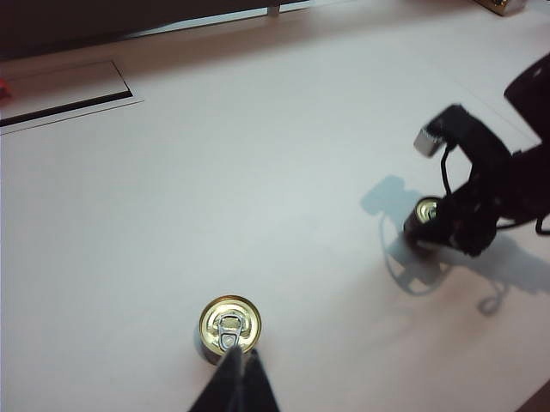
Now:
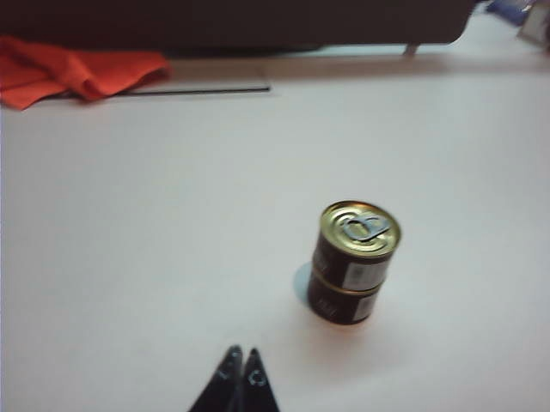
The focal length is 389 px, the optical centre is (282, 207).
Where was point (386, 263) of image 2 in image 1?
[253, 349]
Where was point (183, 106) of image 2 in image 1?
[33, 138]
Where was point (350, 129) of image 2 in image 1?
[221, 140]
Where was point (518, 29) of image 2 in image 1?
out of view
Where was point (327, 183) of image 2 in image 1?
[204, 220]
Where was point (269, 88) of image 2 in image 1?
[129, 92]
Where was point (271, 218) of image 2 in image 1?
[155, 279]
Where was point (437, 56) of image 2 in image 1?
[301, 12]
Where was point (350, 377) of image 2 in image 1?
out of view
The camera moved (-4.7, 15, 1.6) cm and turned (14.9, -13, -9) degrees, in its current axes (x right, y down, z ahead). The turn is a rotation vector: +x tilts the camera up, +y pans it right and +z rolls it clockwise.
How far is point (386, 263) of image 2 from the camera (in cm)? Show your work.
In image 1: (253, 349)
Lens distortion: small
Without the rotation = (253, 349) rotated by (-14.9, 13, 9) degrees = (310, 479)
Disparity in y = 479 - 263 = 216 px
Pixels from centre = 479 - 207 = 272 px
Depth = (focal length × move down - pixels from centre × move ahead) / disparity = (389 × 15 - 272 × 1.6) / 216 = (5835 - 435.2) / 216 = 5399.8 / 216 = 25.0 cm
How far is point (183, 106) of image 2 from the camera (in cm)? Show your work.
In image 1: (33, 138)
Lens distortion: small
Without the rotation = (33, 138) rotated by (-14.9, 13, 9) degrees = (151, 215)
Disparity in y = 215 - 106 = 109 px
Pixels from centre = 215 - 207 = 8 px
Depth = (focal length × move down - pixels from centre × move ahead) / disparity = (389 × 15 - 8 × 1.6) / 109 = (5835 - 12.8) / 109 = 5822.2 / 109 = 53.4 cm
